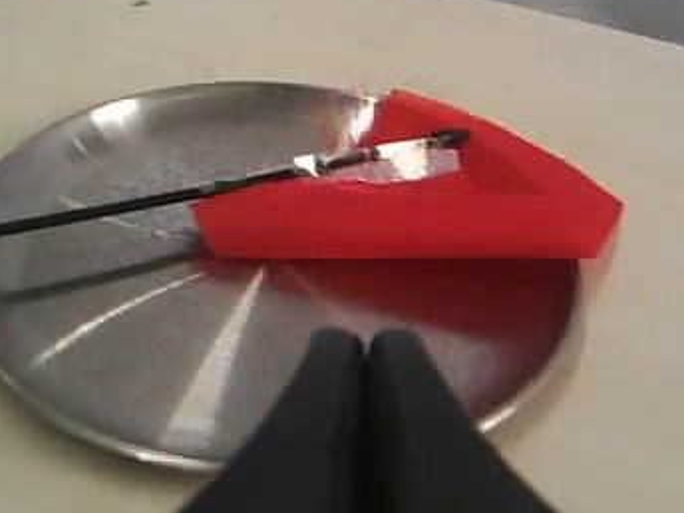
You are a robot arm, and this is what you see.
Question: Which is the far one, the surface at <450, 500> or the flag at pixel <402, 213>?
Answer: The flag at pixel <402, 213>.

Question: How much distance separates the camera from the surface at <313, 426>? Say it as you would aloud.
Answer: Four inches.

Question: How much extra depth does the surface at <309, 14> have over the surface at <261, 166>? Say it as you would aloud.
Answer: Six inches.

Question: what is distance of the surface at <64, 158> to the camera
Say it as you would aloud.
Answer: Eighteen inches.

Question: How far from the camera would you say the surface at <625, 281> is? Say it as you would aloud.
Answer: Eighteen inches.

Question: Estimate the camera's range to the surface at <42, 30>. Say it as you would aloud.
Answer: Twenty-three inches.

